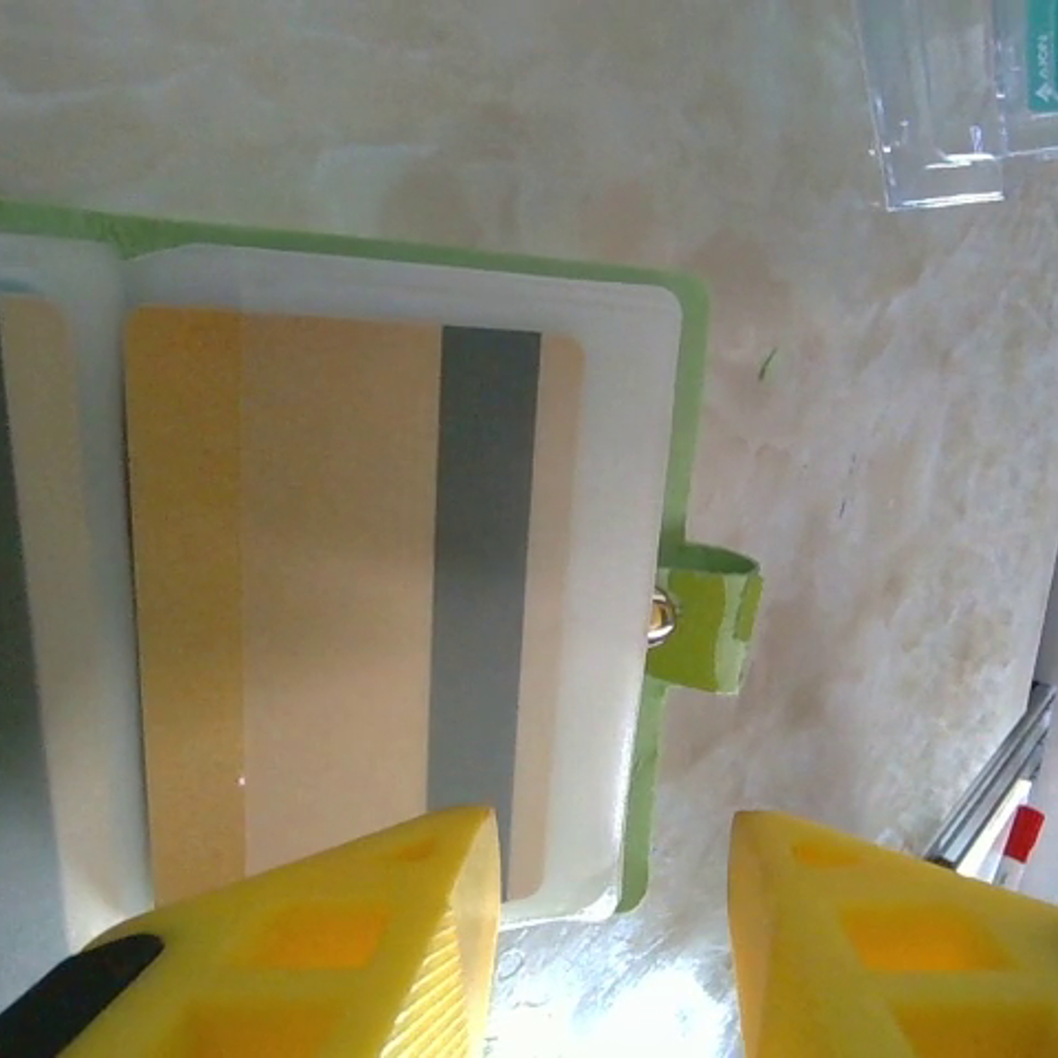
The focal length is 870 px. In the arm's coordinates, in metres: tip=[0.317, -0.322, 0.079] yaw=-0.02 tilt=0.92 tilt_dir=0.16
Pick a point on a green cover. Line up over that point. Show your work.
Green cover: at (139, 236)
Spot straight below the gripper: (398, 742)
Offset right in the image ≈ -0.012 m
Offset up in the image ≈ 0.064 m
Image right, in the arm's axes = (cos(yaw), sin(yaw)) = (cos(-0.02), sin(-0.02)) = (1.000, -0.020)
Image up, in the arm's axes = (-sin(yaw), cos(yaw)) = (0.020, 1.000)
Move = offset right · image right + offset up · image up = -0.012 · (1.000, -0.020) + 0.064 · (0.020, 1.000) = (-0.011, 0.064) m
Goal = tip + move = (0.317, -0.322) + (-0.011, 0.064) = (0.306, -0.258) m
Length of the move = √((-0.011)² + 0.064²) = 0.065 m
Lined up before the move (within 0.02 m)? 0.065 ≥ 0.02, so no
